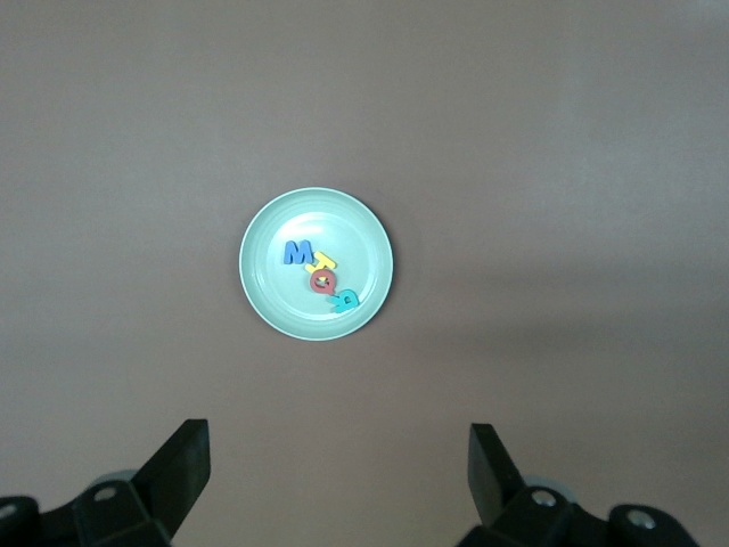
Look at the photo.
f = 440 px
By how much should the gripper move forward to bring its tips level with the mint plate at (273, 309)?
About 43 cm
In this wrist-cam shot, is the mint plate on the left or the right side of the fingers?
Left
Are the gripper fingertips closer than 100 cm to the teal letter? (Y/N)
Y
